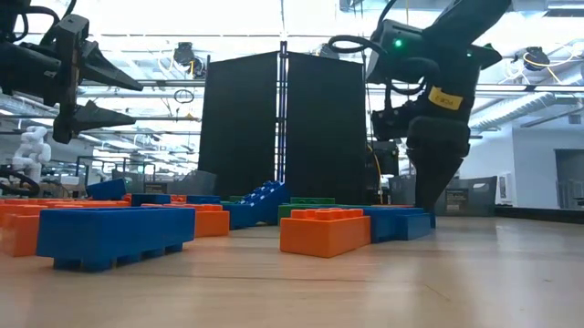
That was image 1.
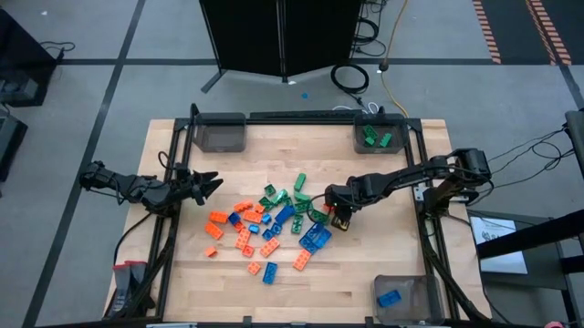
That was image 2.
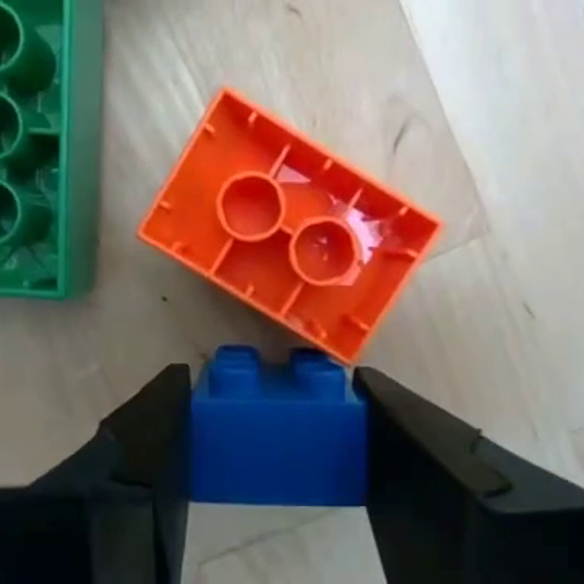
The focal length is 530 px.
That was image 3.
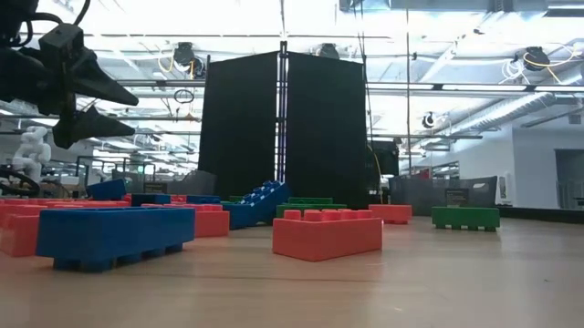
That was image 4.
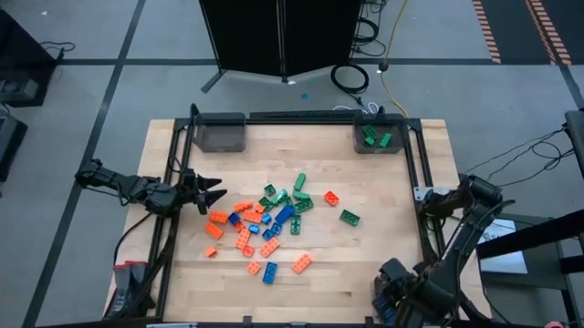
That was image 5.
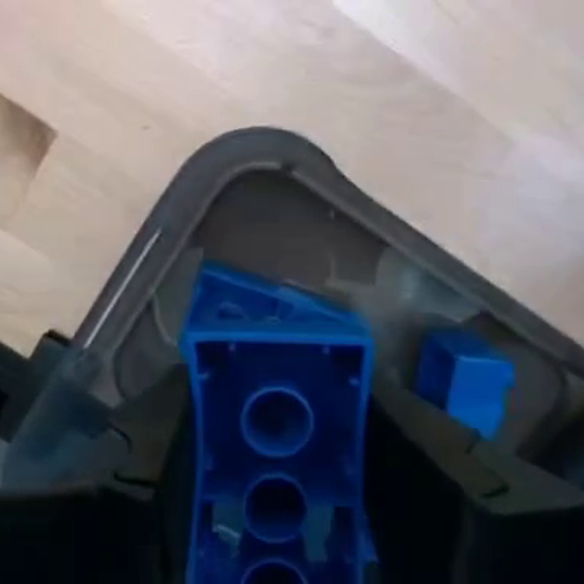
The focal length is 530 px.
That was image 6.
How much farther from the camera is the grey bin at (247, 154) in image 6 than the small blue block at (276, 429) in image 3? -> 112 millimetres
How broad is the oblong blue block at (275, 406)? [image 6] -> About 11 millimetres
